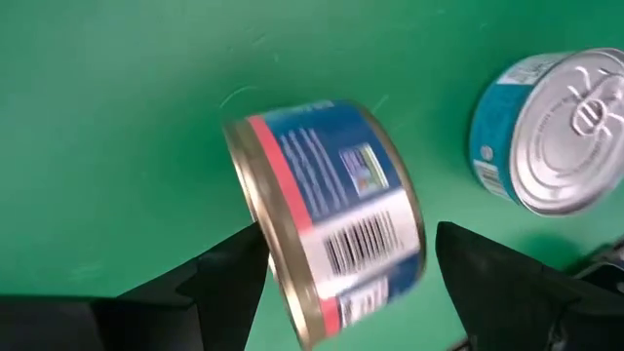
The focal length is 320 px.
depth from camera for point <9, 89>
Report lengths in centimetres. It's about 12.3 cm away.
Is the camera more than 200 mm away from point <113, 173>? no
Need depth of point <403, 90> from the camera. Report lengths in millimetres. Depth: 158 mm.
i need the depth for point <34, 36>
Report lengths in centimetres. The camera is 11.9 cm from point <34, 36>.
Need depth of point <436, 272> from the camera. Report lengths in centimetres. Estimated at 8.8 cm.
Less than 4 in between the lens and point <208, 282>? yes
